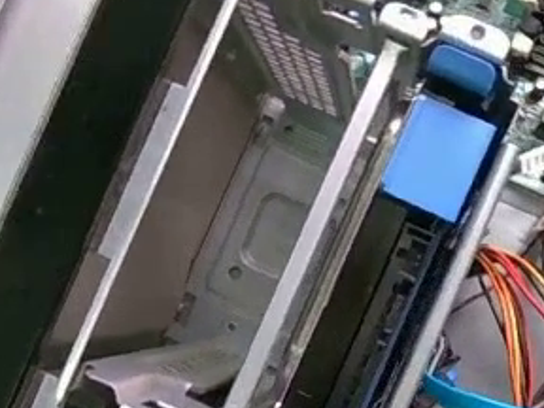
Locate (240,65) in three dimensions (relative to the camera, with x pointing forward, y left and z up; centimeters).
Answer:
(29.0, 1.0, 5.1)

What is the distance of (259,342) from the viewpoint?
190mm

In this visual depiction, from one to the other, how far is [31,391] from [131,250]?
74mm

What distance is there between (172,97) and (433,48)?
0.07 metres

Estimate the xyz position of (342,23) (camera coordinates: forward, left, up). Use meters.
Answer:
(0.212, -0.020, 0.049)

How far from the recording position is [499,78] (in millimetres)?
183

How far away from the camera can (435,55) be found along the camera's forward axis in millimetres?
182

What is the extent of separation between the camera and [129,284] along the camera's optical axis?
259 mm

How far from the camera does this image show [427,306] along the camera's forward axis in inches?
7.51

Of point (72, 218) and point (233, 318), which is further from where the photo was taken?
point (233, 318)

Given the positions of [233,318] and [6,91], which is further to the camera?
[6,91]

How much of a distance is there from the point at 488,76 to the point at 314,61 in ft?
0.29

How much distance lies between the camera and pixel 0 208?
37.4 cm

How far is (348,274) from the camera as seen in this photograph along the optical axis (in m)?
0.19

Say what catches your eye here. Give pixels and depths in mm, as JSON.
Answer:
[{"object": "disk", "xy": [373, 310], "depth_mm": 187}]

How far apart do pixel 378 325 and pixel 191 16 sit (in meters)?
0.09

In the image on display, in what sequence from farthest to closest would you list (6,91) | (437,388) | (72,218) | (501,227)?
(6,91) → (501,227) → (437,388) → (72,218)

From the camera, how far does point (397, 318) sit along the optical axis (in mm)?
187
